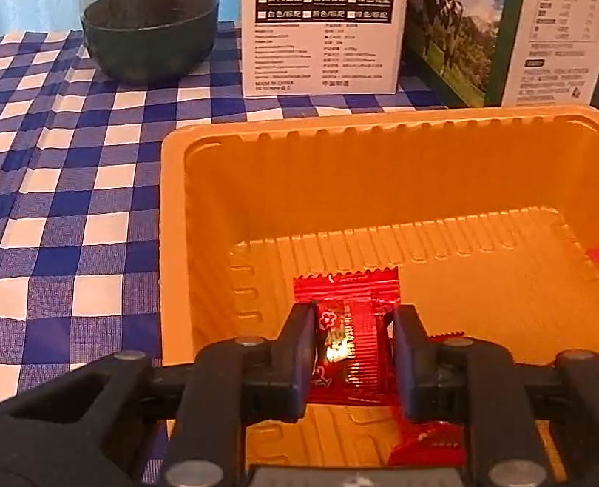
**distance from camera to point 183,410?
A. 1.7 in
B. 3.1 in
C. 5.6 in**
B.

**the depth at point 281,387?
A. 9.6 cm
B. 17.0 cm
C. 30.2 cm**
A.

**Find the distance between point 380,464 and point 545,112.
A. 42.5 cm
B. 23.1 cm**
B.

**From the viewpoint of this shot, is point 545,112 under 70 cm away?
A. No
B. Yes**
B.

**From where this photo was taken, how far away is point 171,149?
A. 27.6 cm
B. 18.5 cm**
A.

